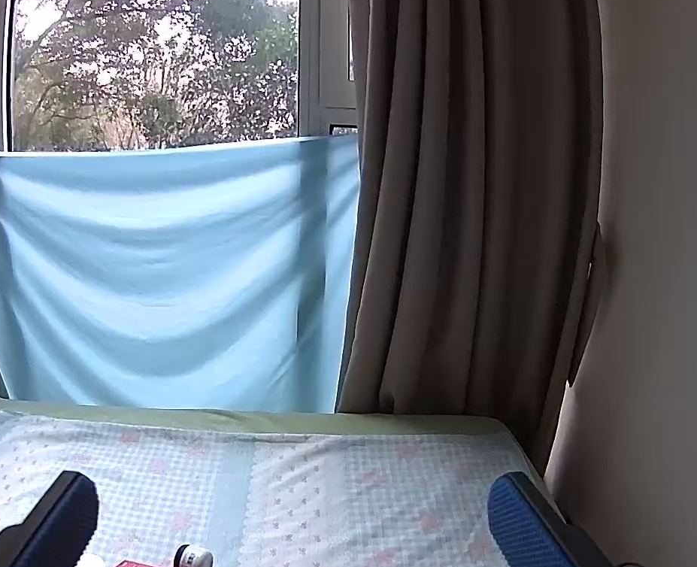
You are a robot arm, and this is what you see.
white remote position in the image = white remote not found
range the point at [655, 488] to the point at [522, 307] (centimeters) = 48.7
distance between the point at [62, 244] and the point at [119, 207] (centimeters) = 20.3
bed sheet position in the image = [328, 495]
